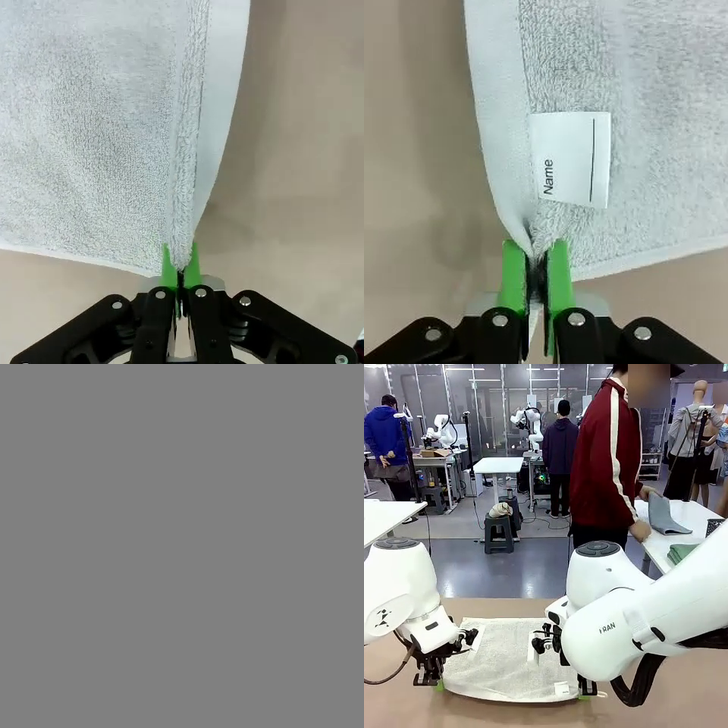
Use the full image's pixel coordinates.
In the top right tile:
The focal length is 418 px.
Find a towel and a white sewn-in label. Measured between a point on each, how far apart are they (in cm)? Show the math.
Towel: pixel (704, 50), depth ≈ 14.4 cm
White sewn-in label: pixel (571, 159), depth ≈ 15.5 cm
Gap across the image ≈ 6.5 cm
Depth gap = 15.5 - 14.4 = 1.1 cm
Distance = √(gap across the image² + depth gap²) = √(6.5² + 1.1²) = 6.6 cm
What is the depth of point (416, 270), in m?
0.193
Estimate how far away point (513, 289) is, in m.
0.118
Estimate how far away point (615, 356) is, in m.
0.097
